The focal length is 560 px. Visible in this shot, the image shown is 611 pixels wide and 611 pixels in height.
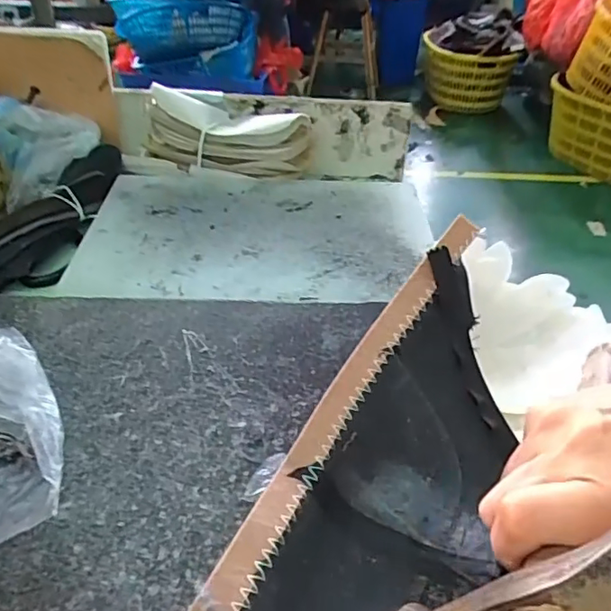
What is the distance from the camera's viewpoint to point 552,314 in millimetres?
791

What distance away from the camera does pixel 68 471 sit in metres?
0.291

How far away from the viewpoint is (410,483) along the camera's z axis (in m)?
0.280

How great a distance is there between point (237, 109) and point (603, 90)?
210.5 centimetres

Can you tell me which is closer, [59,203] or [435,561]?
[435,561]

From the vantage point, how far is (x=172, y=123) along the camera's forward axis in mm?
536

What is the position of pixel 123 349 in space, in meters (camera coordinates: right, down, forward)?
(-0.118, 0.028, 0.362)

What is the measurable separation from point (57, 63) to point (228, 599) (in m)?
0.526

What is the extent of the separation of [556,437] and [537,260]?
1.788 metres

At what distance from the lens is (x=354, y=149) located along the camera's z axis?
60.1 cm

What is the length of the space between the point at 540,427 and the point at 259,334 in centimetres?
19.5

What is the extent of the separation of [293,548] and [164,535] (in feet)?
0.227

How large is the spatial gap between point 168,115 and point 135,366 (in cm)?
28.8

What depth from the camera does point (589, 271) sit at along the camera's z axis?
6.013 feet

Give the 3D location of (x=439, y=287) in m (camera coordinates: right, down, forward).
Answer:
(0.075, -0.010, 0.312)

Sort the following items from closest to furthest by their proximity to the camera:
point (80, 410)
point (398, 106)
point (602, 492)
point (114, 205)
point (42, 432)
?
1. point (602, 492)
2. point (42, 432)
3. point (80, 410)
4. point (114, 205)
5. point (398, 106)

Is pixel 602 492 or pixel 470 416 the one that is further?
pixel 470 416

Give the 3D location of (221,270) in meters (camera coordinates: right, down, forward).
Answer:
(-0.065, -0.027, 0.432)

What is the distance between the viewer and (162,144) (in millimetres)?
551

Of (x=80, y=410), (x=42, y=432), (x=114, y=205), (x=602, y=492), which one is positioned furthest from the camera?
(x=114, y=205)

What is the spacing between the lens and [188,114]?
0.544 meters

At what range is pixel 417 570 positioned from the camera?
24.9 centimetres

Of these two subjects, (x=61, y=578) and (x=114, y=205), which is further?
(x=114, y=205)
